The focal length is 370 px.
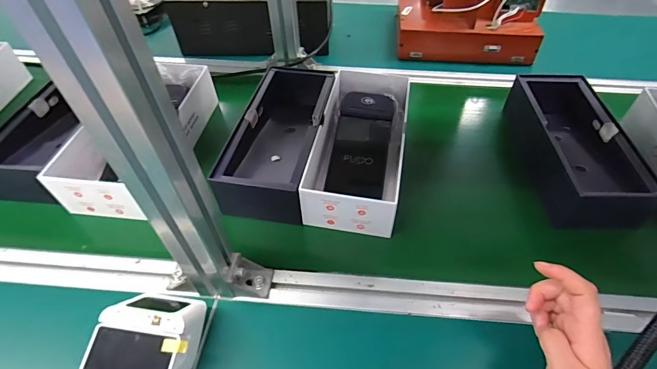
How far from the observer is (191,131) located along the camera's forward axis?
58.8 centimetres

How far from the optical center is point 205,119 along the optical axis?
0.627 metres

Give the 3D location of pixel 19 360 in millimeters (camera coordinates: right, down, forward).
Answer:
(-314, 179, 403)

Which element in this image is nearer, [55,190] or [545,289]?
[545,289]

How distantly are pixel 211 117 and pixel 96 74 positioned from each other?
440mm

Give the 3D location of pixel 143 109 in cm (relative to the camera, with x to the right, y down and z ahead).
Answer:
(-11.7, -4.8, 24.3)

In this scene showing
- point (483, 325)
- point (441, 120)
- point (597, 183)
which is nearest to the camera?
point (483, 325)

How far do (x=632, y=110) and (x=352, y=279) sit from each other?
52.3 centimetres

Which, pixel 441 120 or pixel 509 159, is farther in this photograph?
pixel 441 120

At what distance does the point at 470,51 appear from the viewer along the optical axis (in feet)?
2.361

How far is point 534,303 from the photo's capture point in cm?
34.0

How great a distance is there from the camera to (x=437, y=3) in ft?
2.436

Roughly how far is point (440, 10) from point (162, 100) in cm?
63.1

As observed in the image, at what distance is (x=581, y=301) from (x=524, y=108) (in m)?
0.345

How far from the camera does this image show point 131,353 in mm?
343

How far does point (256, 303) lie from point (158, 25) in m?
0.724

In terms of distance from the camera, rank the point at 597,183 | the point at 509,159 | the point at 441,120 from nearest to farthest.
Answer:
the point at 597,183, the point at 509,159, the point at 441,120

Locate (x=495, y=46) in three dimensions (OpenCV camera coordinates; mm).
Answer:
(323, -265, 692)

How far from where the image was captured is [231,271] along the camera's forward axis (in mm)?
414

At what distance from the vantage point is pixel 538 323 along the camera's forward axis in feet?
1.142

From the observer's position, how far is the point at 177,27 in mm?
730
